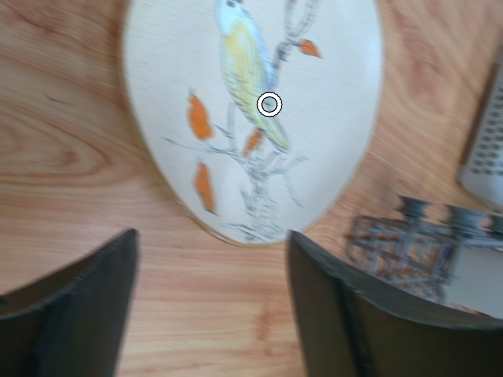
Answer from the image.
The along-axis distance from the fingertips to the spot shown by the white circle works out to 10.9 centimetres.
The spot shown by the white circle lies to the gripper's right.
